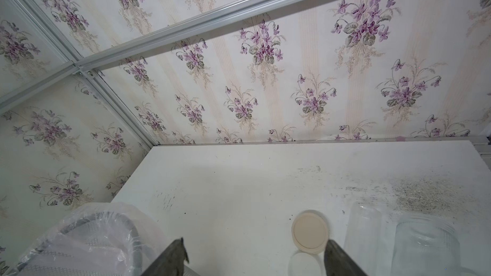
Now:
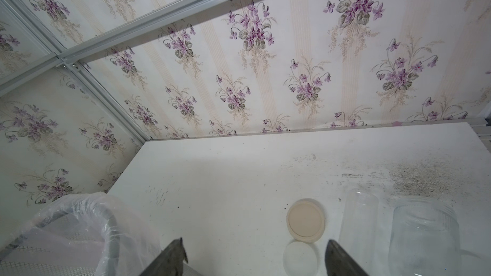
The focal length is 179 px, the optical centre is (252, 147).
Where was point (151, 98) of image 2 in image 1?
[161, 105]
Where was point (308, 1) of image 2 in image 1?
[317, 22]
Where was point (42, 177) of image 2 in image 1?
[55, 179]
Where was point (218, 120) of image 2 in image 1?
[225, 128]
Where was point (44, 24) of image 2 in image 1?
[64, 34]
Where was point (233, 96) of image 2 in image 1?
[241, 107]
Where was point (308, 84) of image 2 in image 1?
[314, 98]
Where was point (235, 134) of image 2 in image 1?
[241, 142]
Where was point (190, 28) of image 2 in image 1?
[202, 42]
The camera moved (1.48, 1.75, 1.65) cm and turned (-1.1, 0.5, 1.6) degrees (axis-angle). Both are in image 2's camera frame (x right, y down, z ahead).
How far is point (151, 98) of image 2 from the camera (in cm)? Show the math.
Match in image 1: (161, 105)
Lens distortion: small
Corrected for the turn = (161, 105) rotated by (1.1, -0.5, -1.6) degrees = (157, 104)
Disparity in x = 157 - 151 = 6 px, too small to triangulate
Depth: about 68.8 cm
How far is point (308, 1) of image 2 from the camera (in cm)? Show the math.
Match in image 1: (317, 22)
Lens distortion: small, but non-square pixels can throw off triangulation
Depth: about 39.7 cm
